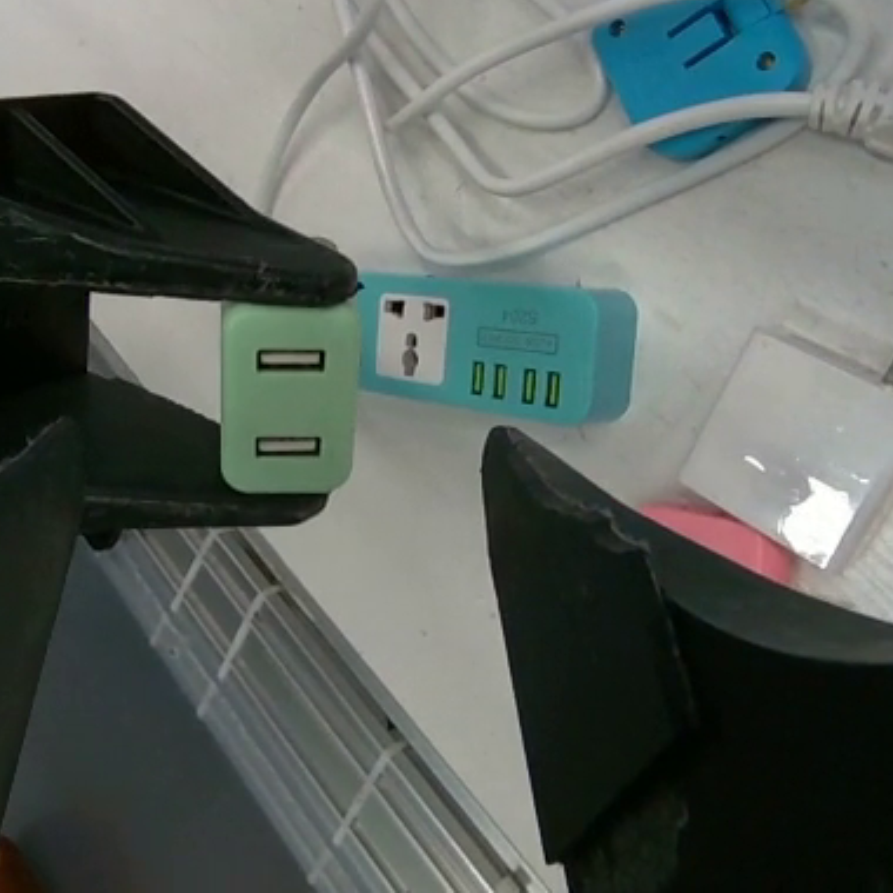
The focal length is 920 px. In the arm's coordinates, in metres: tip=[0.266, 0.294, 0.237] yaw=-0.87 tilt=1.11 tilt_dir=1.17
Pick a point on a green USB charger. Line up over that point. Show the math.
Green USB charger: at (290, 363)
Where the gripper would land: (713, 414)
Offset right in the picture ≈ -0.012 m
Offset up in the picture ≈ 0.013 m
Picture right, in the arm's axes = (cos(yaw), sin(yaw)) = (cos(-0.87), sin(-0.87)) = (0.645, -0.764)
Picture up, in the arm's axes = (-sin(yaw), cos(yaw)) = (0.764, 0.645)
Move = offset right * picture right + offset up * picture up = -0.012 * (0.645, -0.764) + 0.013 * (0.764, 0.645) = (0.002, 0.018) m
New position = tip + move = (0.266, 0.294) + (0.002, 0.018) = (0.268, 0.312) m
Length of the move = sqrt(0.002^2 + 0.018^2) = 0.018 m
Lined up before moving (within 0.02 m)? 0.018 < 0.02, so yes
